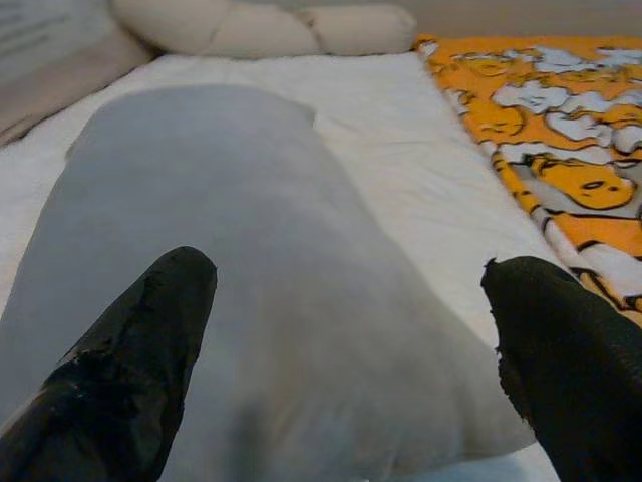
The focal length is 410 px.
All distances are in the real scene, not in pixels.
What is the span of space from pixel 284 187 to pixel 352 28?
3.098 ft

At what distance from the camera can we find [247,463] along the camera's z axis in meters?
0.145

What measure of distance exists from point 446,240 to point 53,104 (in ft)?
2.435

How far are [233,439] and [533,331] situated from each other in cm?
11.2

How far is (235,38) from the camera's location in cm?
102.1

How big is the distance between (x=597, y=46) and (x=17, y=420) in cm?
131.4

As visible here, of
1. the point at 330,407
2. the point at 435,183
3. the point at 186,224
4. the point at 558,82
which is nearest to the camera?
the point at 330,407

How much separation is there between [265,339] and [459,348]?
0.296 feet

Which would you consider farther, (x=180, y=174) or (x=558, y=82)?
(x=558, y=82)

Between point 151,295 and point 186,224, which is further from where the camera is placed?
point 186,224

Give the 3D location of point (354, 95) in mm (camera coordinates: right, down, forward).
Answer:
(68, -282, 793)

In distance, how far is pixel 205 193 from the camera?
8.97 inches

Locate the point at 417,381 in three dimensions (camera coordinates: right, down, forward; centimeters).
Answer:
(4.1, 5.9, 17.0)

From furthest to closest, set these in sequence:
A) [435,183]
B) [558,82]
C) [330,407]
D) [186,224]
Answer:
[558,82] → [435,183] → [186,224] → [330,407]

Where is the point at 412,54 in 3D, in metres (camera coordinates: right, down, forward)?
(0.236, -0.470, 1.026)

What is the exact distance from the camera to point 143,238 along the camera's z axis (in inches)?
8.02

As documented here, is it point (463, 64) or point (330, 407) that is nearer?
point (330, 407)

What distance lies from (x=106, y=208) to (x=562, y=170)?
1.733 feet

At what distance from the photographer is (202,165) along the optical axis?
249 millimetres

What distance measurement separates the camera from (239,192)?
0.752 feet

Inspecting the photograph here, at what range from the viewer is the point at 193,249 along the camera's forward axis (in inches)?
3.91

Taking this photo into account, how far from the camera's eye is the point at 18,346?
17.9 centimetres

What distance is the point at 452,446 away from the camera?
0.171m
